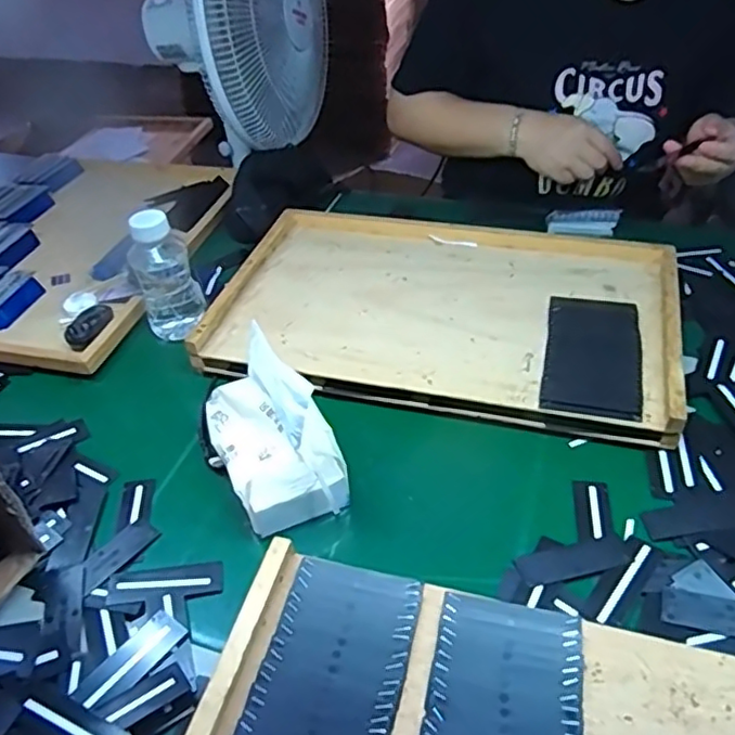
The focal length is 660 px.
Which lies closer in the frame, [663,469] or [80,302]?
[663,469]

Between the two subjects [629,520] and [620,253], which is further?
[620,253]

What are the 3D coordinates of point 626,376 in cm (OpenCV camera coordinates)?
(25.2, 1.0, 65.2)

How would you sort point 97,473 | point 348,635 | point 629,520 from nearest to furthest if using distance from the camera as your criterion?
point 348,635 < point 629,520 < point 97,473

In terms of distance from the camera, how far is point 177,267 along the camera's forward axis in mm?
768

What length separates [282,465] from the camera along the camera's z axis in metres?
0.54

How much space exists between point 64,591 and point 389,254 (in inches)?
21.36

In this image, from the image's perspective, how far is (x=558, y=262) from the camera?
0.82 metres

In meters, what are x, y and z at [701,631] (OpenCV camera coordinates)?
(0.245, 0.194, 0.482)

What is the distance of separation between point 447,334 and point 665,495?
0.888 ft

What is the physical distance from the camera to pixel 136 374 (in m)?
0.76

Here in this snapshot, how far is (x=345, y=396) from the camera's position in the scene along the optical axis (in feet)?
2.25

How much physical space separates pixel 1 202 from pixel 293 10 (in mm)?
548

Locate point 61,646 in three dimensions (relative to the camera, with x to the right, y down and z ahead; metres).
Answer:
(-0.232, 0.212, 0.487)

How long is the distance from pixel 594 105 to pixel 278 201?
1.530 feet

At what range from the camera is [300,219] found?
92.8cm

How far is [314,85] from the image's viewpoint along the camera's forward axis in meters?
1.21

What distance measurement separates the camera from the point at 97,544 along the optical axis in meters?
0.57

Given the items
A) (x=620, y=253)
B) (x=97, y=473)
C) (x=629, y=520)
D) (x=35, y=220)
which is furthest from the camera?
(x=35, y=220)

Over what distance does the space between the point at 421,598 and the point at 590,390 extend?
29.0cm

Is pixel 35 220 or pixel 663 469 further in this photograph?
pixel 35 220

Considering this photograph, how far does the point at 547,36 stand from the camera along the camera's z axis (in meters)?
0.95

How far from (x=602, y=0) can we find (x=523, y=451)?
681mm
